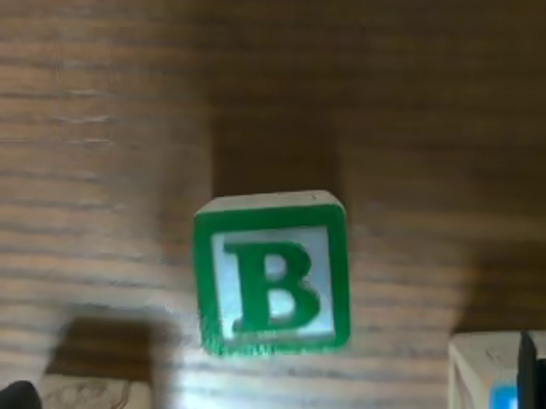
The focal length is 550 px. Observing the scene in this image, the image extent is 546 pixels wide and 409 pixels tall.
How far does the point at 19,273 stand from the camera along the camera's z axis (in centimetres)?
14.1

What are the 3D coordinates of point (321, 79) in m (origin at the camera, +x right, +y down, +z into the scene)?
(0.012, -0.030, 0.134)

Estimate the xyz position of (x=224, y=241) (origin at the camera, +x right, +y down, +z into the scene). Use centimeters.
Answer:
(-0.9, 0.7, 10.8)

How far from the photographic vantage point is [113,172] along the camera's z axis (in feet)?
0.451

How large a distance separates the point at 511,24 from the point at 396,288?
70mm

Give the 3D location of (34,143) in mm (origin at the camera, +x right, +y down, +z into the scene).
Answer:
(-60, -15, 137)

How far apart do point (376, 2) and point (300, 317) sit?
7.7 centimetres

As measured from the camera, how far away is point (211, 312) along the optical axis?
109mm

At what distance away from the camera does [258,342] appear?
0.360 ft

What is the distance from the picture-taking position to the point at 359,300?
13.9 centimetres

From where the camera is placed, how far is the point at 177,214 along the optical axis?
5.44 inches

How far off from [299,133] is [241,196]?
0.068 ft

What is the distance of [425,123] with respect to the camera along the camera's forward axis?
0.134m

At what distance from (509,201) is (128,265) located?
0.097 meters

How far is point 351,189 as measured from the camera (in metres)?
0.136

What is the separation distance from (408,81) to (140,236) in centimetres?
7.7

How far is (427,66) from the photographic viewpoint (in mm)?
133

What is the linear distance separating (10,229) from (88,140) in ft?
0.102
